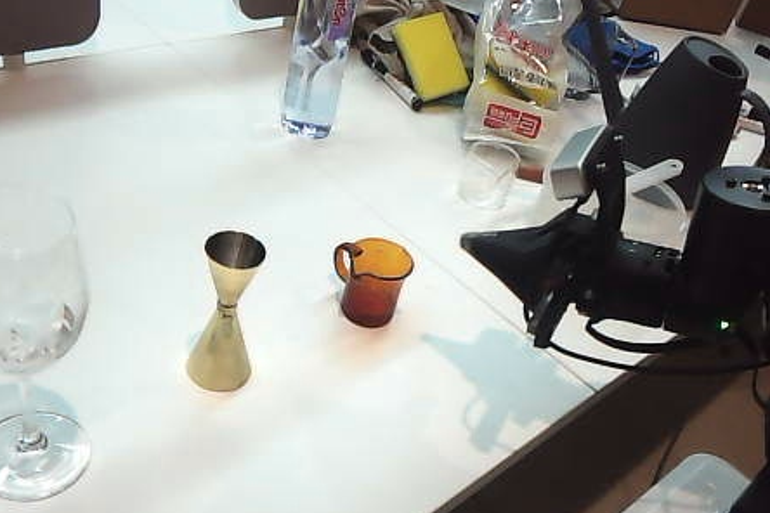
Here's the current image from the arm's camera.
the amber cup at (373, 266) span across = 6 centimeters
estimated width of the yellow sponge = 7 centimeters
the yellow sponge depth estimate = 103 centimeters
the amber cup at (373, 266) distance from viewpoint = 69 centimeters
